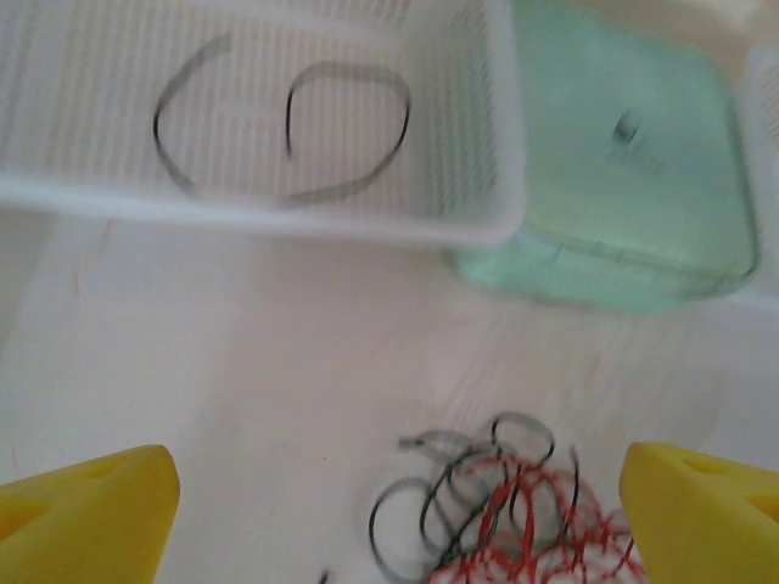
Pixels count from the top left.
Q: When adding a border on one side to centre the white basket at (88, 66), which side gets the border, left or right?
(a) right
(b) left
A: b
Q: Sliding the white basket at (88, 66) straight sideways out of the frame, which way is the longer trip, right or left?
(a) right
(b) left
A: a
